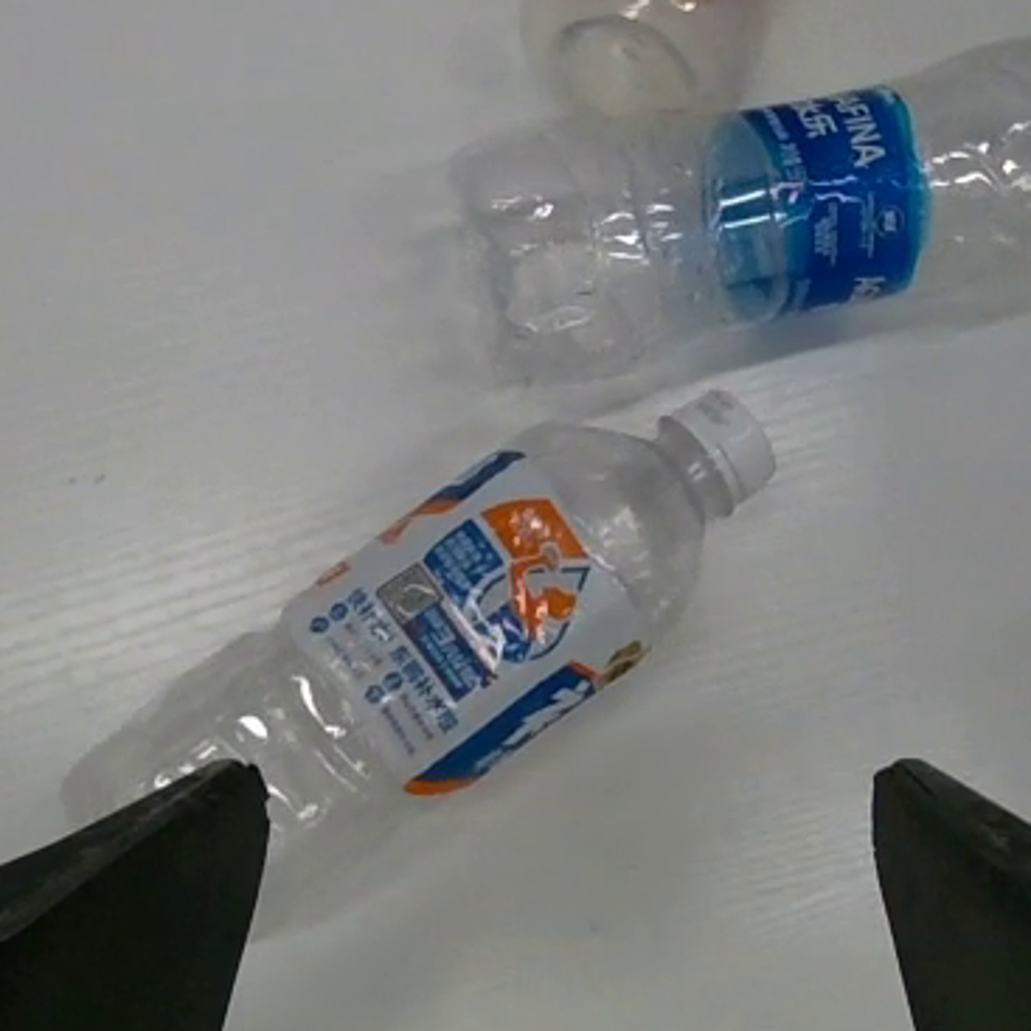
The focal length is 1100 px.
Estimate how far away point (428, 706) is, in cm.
25.5
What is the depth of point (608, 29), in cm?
32.9
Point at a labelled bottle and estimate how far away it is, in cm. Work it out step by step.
Location: (532, 582)
Endpoints: (364, 549), (509, 753)
Size in pixels = √((509 - 364)² + (753 - 549)²) = 250 px
Real size ≈ 6.0 cm
Depth = focal length · real size / size in pixels = 1100 · 6.0 / 250 = 26.4 cm
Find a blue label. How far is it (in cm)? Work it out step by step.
Location: (818, 231)
Endpoints: (714, 223), (924, 183)
Size in pixels = √((924 - 714)² + (223 - 183)²) = 214 px
Real size ≈ 5.5 cm
Depth = focal length · real size / size in pixels = 1100 · 5.5 / 214 = 28.3 cm
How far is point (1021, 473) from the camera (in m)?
0.346
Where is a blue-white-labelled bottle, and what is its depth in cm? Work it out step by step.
Location: (633, 240)
Endpoints: (831, 95), (867, 300)
Size in pixels = √((867 - 831)² + (300 - 95)²) = 208 px
Real size ≈ 5.2 cm
Depth = focal length · real size / size in pixels = 1100 · 5.2 / 208 = 27.5 cm
